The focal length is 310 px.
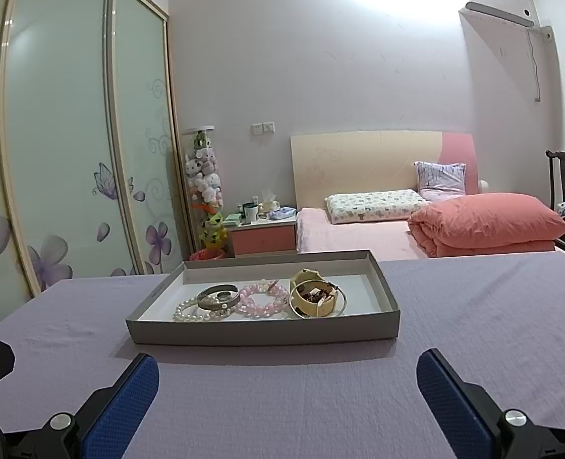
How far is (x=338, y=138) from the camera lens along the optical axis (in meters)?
2.204

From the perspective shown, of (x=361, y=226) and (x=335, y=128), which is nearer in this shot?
(x=361, y=226)

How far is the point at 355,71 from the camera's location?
2.121 m

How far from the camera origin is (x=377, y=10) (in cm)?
196.5

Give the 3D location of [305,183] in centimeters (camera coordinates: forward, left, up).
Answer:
(228.3, -17.1, 33.8)

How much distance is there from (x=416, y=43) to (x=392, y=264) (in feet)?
7.733

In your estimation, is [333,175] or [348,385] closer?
[348,385]

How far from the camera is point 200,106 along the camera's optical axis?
2250 mm

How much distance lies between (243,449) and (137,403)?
0.157m

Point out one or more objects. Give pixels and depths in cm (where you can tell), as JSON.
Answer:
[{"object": "white pearl bracelet", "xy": [193, 317]}, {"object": "gold bangle", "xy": [315, 298]}, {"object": "nightstand", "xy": [264, 235], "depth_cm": 210.4}, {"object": "salmon quilt", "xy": [486, 222], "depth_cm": 108.2}, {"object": "silver bangle", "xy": [217, 296]}, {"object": "pink bead bracelet", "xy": [260, 301]}]

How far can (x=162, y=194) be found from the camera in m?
2.034

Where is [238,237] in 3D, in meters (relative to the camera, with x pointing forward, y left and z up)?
(2.127, 0.302, -0.055)

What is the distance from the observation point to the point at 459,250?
1.132 metres

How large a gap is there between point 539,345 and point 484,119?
101.35 inches

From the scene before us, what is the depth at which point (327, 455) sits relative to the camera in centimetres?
17.9

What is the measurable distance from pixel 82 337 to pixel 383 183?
2.193 meters

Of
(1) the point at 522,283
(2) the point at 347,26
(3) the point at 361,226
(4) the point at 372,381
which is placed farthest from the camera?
(2) the point at 347,26

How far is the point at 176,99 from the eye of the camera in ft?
7.354
